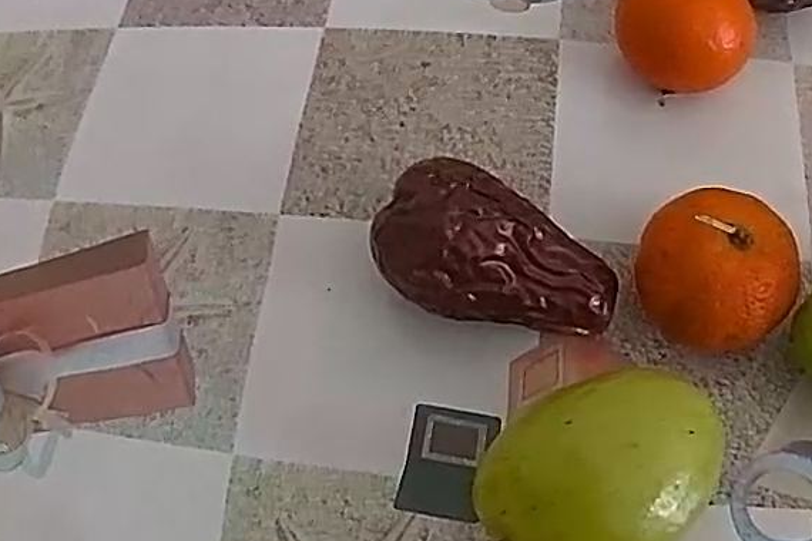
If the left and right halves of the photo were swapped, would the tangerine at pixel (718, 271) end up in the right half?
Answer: No
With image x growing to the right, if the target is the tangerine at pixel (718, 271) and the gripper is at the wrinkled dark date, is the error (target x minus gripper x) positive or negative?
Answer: Positive
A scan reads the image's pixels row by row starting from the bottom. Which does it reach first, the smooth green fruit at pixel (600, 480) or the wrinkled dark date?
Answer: The smooth green fruit
